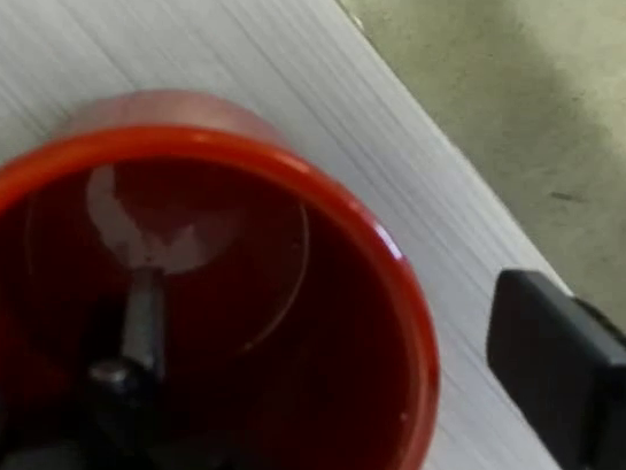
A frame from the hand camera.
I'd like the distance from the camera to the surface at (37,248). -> The depth of the surface at (37,248) is 195 millimetres.
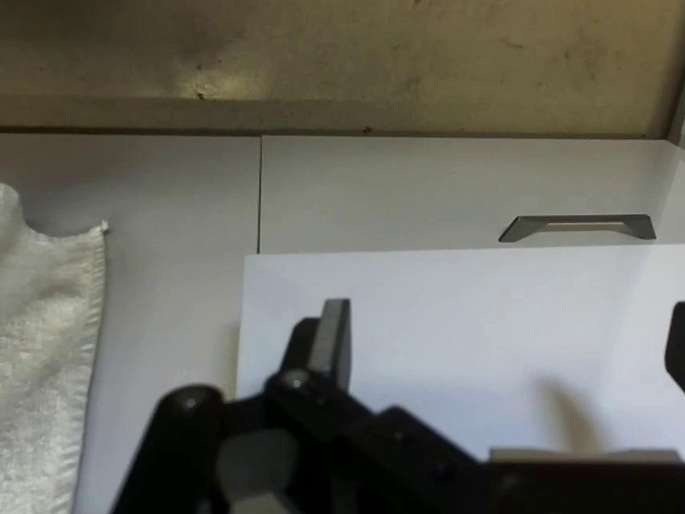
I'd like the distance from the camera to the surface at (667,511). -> The depth of the surface at (667,511) is 82 millimetres.
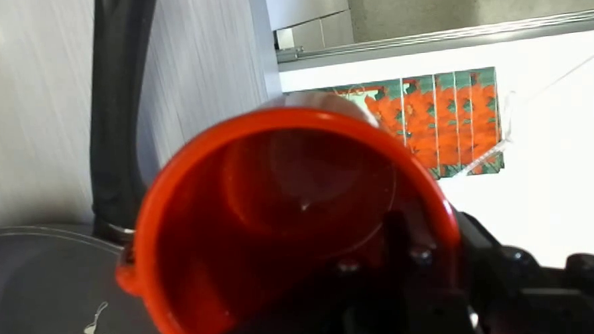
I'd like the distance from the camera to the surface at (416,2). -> The depth of the surface at (416,2) is 1166 millimetres.
